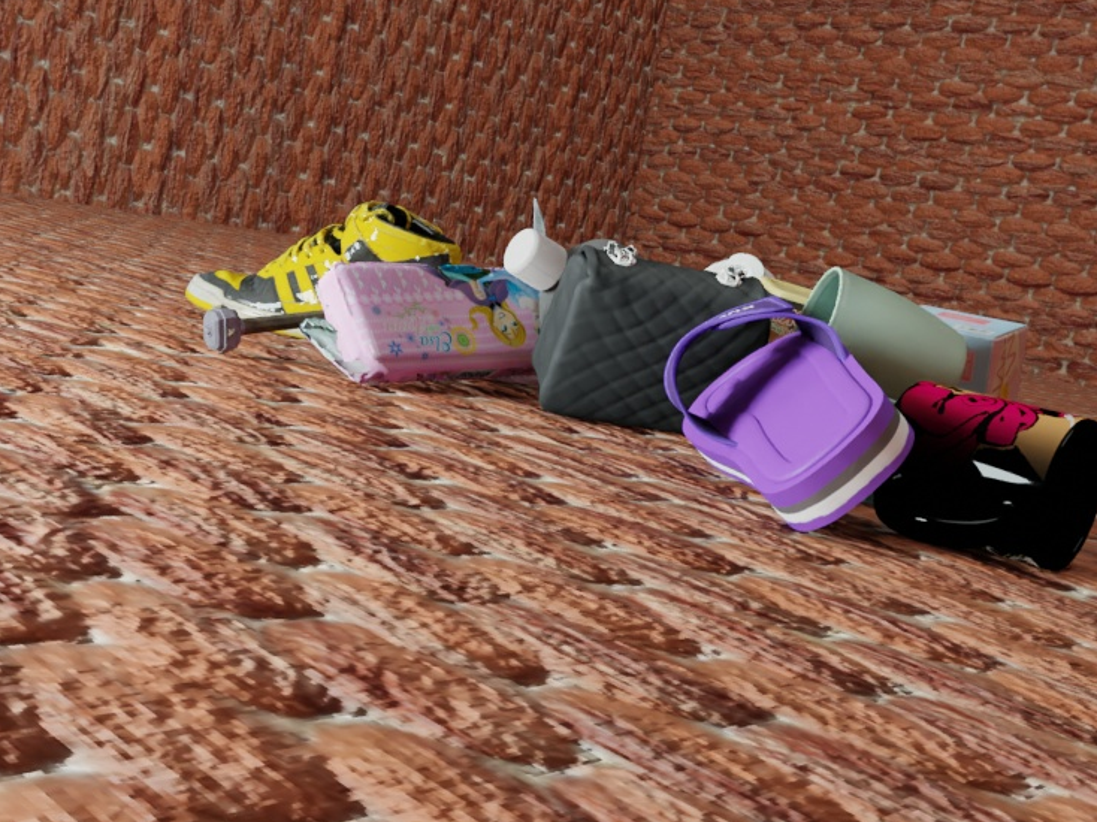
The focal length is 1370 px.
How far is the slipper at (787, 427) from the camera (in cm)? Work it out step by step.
Edges: (707, 319), (858, 504)
Real size across the line of sight ≈ 13.7 cm
Size in the image = √((858 - 707)² + (504 - 319)²) = 239 px
Depth = focal length × real size / size in the image = 1370 × 13.7 / 239 = 78.5 cm
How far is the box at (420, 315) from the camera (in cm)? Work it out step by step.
Edges: (303, 324), (539, 324)
Real size across the line of sight ≈ 17.4 cm
Size in the image = 539 - 303 = 236 px
Depth = focal length × real size / size in the image = 1370 × 17.4 / 236 = 101.0 cm
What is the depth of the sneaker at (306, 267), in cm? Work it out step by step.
Edges: (198, 309), (434, 224)
Real size across the line of sight ≈ 20.9 cm
Size in the image = √((434 - 198)² + (309 - 224)²) = 251 px
Depth = focal length × real size / size in the image = 1370 × 20.9 / 251 = 114.1 cm
